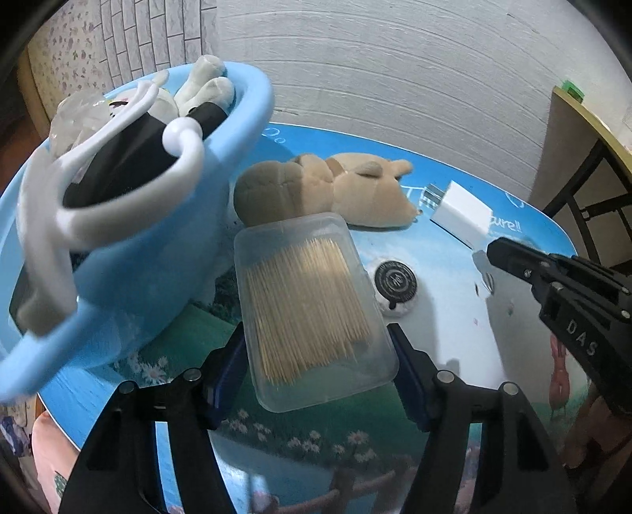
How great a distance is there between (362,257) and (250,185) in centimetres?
8.1

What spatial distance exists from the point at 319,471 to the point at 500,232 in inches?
9.44

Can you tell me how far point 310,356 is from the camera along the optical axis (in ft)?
0.320

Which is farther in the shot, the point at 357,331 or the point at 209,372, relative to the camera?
the point at 357,331

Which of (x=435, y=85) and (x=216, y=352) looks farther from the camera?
(x=435, y=85)

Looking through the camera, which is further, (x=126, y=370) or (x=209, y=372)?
(x=126, y=370)

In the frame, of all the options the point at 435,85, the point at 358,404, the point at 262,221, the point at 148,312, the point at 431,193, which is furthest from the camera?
the point at 435,85

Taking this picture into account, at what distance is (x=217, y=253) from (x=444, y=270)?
5.99 inches

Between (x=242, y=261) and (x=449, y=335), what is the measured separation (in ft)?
0.416

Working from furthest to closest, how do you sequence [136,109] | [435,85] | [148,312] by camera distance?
[435,85] > [148,312] > [136,109]

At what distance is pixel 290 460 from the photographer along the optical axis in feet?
0.295

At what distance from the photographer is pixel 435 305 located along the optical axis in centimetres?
13.8

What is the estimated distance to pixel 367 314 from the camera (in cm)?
11.0

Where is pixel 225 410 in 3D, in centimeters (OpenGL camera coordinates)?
(-3.2, -5.1, -6.9)

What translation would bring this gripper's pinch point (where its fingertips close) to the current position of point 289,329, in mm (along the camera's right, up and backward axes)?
(-12, 6, 27)

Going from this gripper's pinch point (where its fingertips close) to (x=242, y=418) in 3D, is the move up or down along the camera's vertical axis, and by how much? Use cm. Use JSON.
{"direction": "down", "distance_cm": 4.2}

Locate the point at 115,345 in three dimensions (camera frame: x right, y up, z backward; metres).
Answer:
(-0.092, -0.037, -0.077)

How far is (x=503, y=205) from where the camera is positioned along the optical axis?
0.203 metres

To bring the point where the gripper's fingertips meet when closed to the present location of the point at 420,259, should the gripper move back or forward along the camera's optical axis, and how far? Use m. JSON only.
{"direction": "forward", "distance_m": 0.024}

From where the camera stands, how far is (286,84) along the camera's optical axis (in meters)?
0.518

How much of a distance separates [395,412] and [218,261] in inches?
5.35

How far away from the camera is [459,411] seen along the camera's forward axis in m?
0.054

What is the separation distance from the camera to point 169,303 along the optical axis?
0.097 metres

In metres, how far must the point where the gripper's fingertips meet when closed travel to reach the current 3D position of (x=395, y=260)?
0.067

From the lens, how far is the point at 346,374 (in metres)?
0.093

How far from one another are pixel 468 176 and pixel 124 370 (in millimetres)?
349

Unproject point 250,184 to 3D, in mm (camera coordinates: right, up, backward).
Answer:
(-37, 45, -128)
